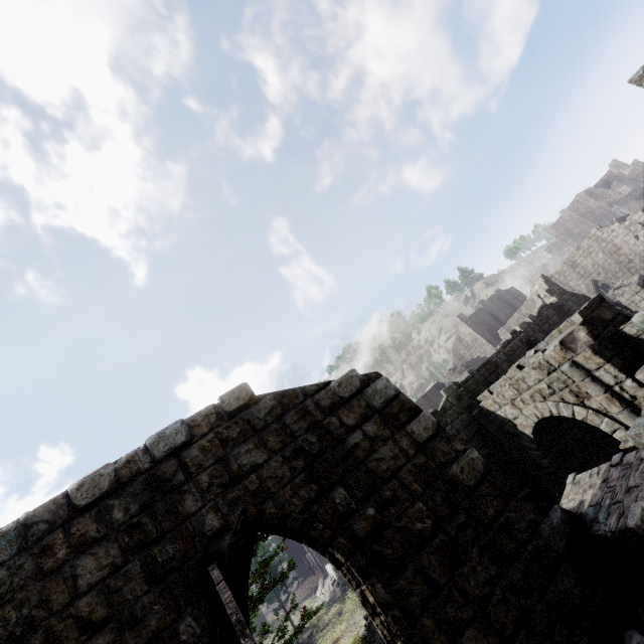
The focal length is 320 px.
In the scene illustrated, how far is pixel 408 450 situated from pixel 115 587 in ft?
15.0

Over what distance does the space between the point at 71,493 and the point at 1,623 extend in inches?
56.5

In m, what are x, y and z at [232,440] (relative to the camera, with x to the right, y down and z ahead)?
(-1.49, 1.98, 5.39)

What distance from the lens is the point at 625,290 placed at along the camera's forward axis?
19047 millimetres

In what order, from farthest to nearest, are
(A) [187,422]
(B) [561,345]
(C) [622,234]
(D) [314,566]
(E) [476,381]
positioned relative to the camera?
1. (D) [314,566]
2. (C) [622,234]
3. (E) [476,381]
4. (B) [561,345]
5. (A) [187,422]

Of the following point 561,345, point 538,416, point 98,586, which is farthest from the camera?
point 538,416

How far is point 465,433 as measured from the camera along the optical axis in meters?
12.1

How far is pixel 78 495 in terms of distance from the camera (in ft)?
15.5

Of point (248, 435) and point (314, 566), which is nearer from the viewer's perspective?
point (248, 435)

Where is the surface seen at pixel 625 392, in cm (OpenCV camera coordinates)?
(736, 172, 781)

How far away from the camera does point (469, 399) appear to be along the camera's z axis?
13039 millimetres

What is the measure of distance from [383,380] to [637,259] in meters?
31.3

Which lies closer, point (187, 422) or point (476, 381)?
point (187, 422)

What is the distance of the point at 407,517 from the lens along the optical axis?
4.94 m

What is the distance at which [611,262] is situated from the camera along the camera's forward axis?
27.1 meters

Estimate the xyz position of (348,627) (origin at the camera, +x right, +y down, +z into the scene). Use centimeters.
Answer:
(148, 1697, 1789)

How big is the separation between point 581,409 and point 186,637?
1015cm

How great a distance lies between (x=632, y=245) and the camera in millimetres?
25562

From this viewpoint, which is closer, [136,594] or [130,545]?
[136,594]

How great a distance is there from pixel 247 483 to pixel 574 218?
98.9m

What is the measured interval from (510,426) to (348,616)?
1693 centimetres

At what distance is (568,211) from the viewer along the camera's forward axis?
256 feet

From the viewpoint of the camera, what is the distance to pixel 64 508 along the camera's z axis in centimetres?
467
